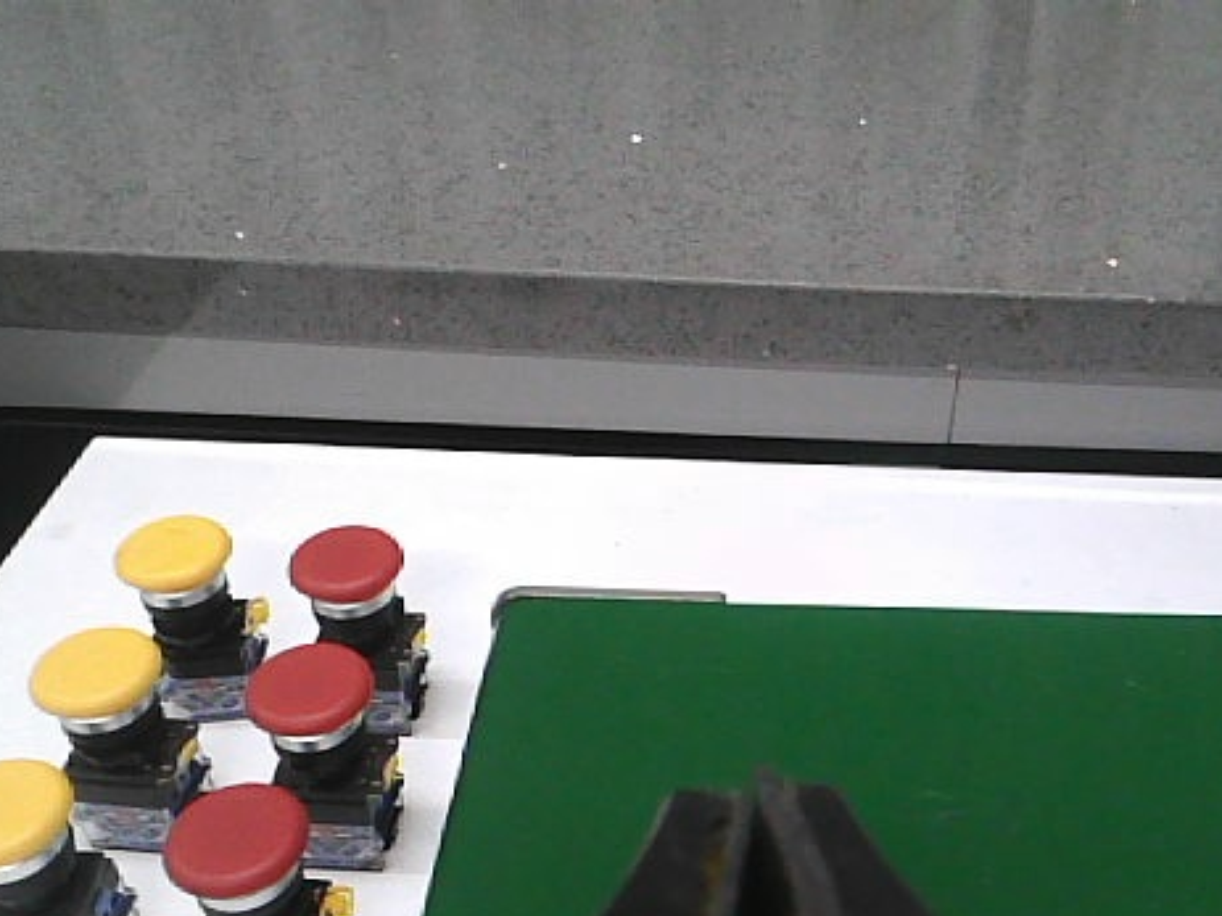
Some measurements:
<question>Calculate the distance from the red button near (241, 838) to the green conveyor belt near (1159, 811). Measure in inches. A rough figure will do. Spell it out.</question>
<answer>Ten inches.</answer>
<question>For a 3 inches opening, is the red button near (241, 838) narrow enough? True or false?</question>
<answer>True.</answer>
